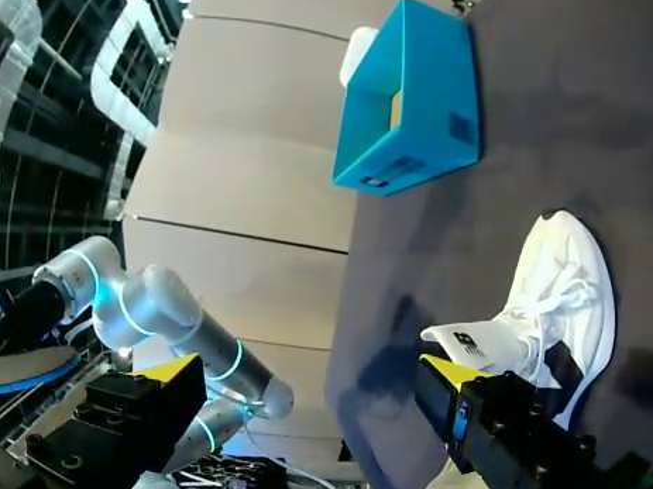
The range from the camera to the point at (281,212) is 1.66 meters.
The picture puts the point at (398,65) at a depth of 0.58 meters.
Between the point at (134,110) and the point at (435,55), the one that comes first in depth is the point at (435,55).
